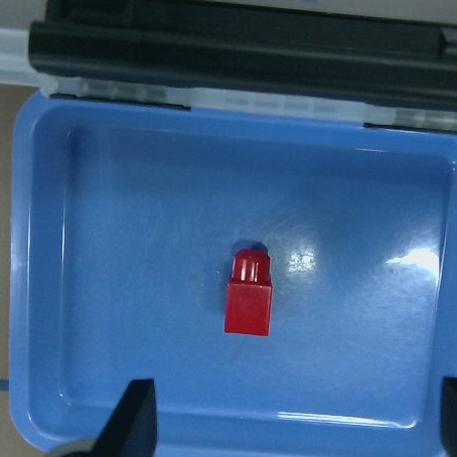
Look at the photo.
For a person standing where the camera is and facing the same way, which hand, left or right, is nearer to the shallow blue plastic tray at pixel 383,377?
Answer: right
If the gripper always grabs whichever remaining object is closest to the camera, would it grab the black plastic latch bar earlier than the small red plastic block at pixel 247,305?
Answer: yes
